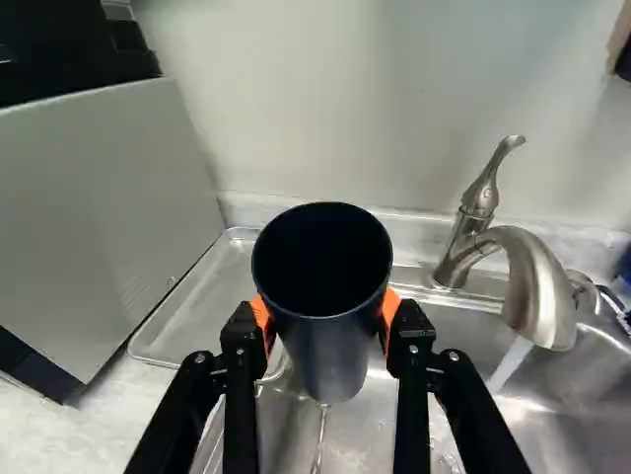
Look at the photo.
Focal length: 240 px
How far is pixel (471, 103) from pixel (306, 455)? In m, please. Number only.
0.575
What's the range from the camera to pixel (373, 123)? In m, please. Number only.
0.410
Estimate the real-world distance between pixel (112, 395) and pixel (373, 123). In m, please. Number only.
0.561
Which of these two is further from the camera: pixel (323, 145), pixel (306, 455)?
pixel (323, 145)
